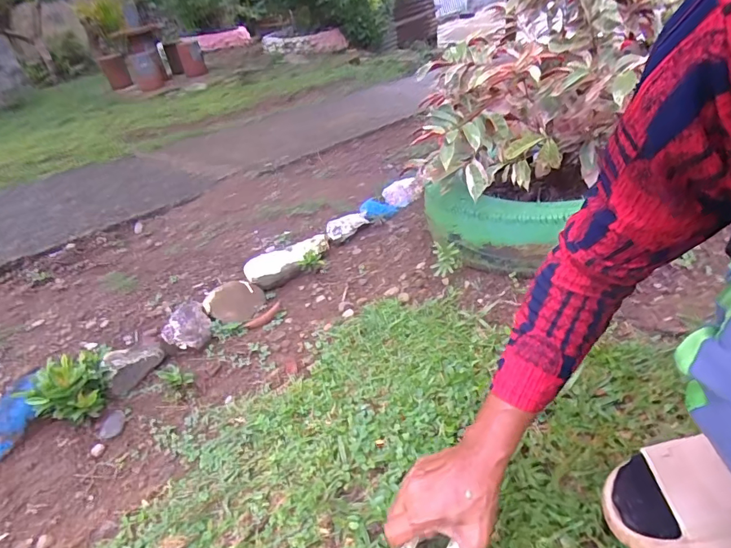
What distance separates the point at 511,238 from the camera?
0.812 m

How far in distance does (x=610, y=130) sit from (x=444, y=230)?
34.6 centimetres

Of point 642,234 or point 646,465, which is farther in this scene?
point 646,465

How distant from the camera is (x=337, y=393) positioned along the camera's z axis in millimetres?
676

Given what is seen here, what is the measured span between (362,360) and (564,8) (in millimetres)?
679

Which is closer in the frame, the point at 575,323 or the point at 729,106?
the point at 729,106

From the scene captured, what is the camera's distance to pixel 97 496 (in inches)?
23.81

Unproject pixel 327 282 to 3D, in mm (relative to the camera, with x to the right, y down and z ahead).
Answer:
(-86, 20, 1002)

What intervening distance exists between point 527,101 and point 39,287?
1.352m

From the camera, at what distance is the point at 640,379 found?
23.98 inches

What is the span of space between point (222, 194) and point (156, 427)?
46.35 inches

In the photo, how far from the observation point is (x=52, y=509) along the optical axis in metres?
0.598

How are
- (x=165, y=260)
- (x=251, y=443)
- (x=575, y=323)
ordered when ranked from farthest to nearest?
(x=165, y=260)
(x=251, y=443)
(x=575, y=323)

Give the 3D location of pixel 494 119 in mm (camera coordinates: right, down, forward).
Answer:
(225, -269, 771)

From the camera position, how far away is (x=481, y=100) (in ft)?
2.671

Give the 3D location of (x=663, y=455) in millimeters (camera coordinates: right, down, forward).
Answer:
(312, 190, 464)

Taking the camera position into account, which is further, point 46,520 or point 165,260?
point 165,260

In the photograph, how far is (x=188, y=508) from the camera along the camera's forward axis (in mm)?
544

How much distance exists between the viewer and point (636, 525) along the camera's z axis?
0.433 m

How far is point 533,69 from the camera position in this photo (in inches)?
26.46

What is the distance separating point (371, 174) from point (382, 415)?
1.195 metres

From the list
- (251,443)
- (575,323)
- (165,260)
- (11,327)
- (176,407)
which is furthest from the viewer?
(165,260)

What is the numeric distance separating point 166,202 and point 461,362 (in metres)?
1.466
